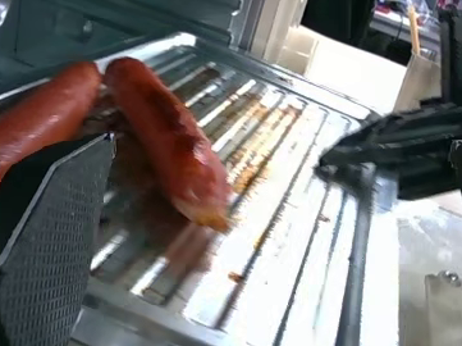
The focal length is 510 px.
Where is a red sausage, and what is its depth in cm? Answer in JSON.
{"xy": [191, 174], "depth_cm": 18.8}
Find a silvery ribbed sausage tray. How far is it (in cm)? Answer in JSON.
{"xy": [270, 315], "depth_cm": 16.0}
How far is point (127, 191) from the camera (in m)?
0.198
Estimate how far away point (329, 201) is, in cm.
22.1
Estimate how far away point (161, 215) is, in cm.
19.1
